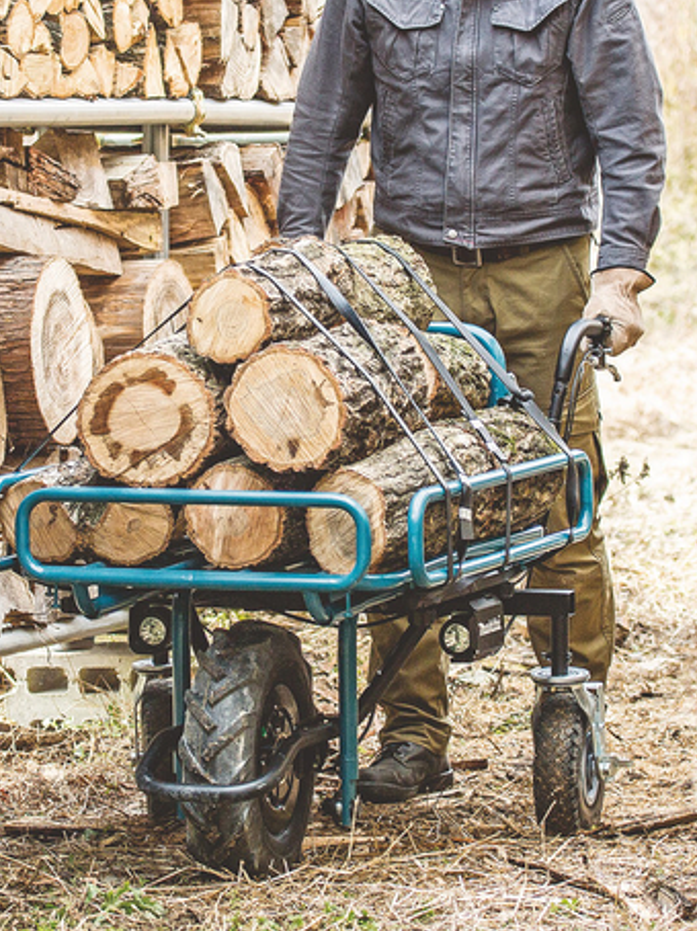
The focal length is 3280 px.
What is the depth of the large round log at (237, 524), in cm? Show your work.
Edges: (183, 512), (304, 512)
Physical span: about 21.7 cm
Apparent span = 304 - 183 = 121 px
Distance from the camera = focal length * physical span / apparent span = 3280 * 21.7 / 121 = 588.2 cm
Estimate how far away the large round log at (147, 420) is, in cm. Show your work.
Edges: (77, 410), (224, 410)
Physical span: about 27.5 cm
Apparent span = 224 - 77 = 147 px
Distance from the camera = focal length * physical span / apparent span = 3280 * 27.5 / 147 = 613.6 cm
